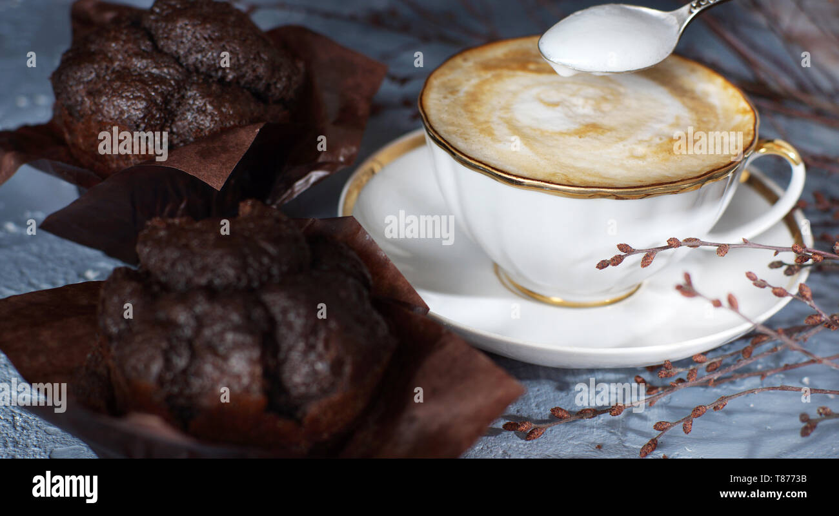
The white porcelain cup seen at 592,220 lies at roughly 29.9 centimetres from the camera.
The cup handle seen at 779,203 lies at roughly 33.1 centimetres from the camera.
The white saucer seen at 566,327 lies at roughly 32.7 centimetres from the camera.
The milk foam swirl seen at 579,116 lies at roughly 32.3 centimetres from the camera.
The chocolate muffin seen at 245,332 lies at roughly 25.8 centimetres from the camera.
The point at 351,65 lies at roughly 38.9 centimetres from the camera.
